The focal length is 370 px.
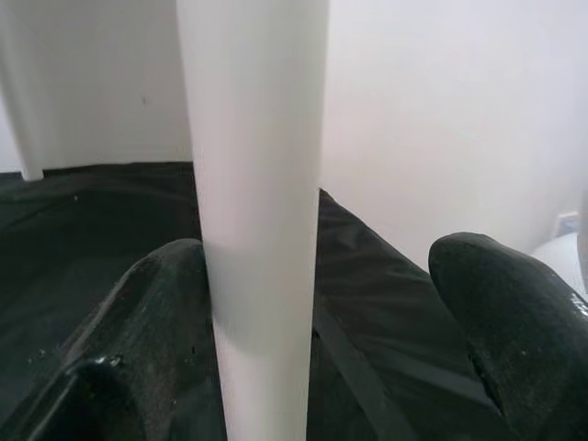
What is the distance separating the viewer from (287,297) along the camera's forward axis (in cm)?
9.2

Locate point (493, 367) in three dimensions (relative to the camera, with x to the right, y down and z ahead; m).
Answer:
(0.039, 0.030, 0.073)

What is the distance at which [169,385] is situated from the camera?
0.07 meters

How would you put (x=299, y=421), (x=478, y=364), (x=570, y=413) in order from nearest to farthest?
(x=570, y=413)
(x=478, y=364)
(x=299, y=421)

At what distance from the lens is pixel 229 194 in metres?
0.08

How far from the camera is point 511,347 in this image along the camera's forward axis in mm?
68

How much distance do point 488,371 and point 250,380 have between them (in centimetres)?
5.8

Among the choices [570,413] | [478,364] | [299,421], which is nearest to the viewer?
[570,413]

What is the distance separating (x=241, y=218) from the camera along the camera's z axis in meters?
0.08

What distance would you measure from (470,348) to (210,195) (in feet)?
0.22

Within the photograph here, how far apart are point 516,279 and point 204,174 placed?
6.7 cm

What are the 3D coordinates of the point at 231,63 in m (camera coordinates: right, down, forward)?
(-0.012, -0.029, 0.070)

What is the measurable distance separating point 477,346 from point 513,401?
1.3 centimetres

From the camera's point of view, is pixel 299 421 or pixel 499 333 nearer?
pixel 499 333

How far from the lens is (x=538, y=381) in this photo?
62 millimetres

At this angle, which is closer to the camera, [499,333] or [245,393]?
[499,333]

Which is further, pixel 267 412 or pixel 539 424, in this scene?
pixel 267 412

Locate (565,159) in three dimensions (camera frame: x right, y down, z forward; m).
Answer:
(0.646, -0.136, 0.876)

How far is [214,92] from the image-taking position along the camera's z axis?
73 millimetres

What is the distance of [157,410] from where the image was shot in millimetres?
64

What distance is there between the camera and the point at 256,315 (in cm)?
9.1

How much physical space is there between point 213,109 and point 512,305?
6.9 cm
